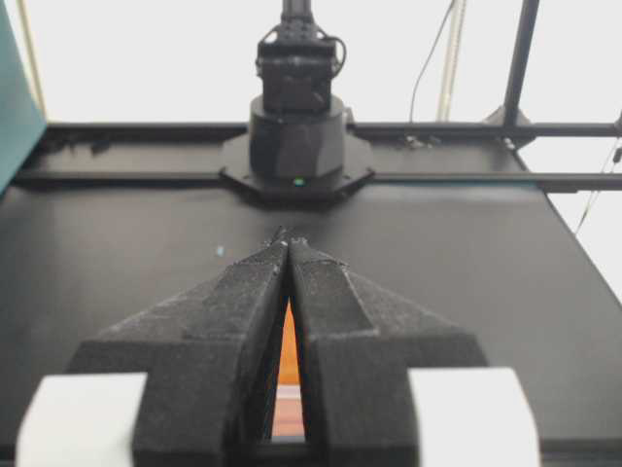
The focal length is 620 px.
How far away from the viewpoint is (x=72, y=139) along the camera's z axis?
92.4 cm

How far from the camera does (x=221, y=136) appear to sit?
3.069 ft

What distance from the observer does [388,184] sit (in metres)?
0.81

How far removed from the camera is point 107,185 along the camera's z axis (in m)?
0.80

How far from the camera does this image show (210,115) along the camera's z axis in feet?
4.04

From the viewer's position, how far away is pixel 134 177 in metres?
0.81
